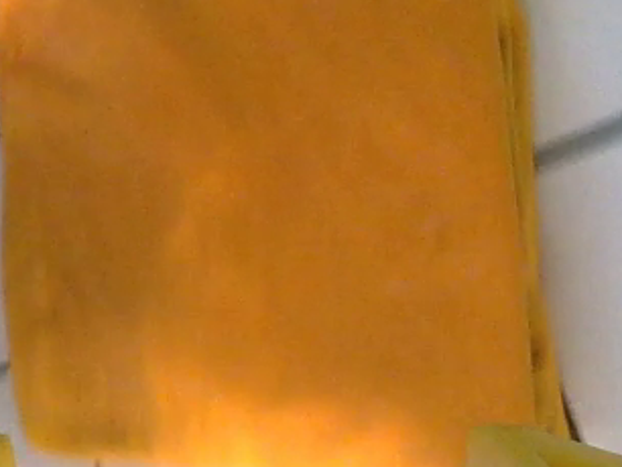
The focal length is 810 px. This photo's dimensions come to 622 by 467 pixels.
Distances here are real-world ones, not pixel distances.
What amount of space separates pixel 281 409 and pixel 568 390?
0.263 ft

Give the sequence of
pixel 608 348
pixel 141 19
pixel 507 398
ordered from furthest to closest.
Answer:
pixel 141 19 → pixel 608 348 → pixel 507 398

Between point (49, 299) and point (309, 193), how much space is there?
0.131 meters

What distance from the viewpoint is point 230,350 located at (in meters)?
0.246

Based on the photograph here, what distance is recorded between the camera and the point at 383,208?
22.0cm

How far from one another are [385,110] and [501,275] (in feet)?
0.173

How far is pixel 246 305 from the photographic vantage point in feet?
0.795

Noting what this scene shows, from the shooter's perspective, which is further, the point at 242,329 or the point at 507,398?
the point at 242,329

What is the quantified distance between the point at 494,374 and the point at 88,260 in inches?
6.07

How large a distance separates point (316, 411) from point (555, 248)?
8.0 centimetres

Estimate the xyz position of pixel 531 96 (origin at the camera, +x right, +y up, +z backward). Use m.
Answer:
(0.060, 0.038, -0.227)

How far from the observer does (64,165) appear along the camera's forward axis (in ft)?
0.968

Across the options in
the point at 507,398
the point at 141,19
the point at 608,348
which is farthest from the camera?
the point at 141,19

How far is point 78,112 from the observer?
287mm

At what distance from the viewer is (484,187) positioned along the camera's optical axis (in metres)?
0.207

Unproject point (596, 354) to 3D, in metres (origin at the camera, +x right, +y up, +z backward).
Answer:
(0.077, -0.032, -0.230)

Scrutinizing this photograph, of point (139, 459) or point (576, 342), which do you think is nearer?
point (576, 342)

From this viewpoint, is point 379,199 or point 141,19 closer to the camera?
point 379,199

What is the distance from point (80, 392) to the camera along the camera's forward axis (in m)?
0.299

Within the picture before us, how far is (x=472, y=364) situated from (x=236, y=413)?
77 mm

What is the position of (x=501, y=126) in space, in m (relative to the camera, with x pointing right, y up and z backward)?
(0.047, 0.027, -0.206)

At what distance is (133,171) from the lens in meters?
0.274

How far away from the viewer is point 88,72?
281 millimetres
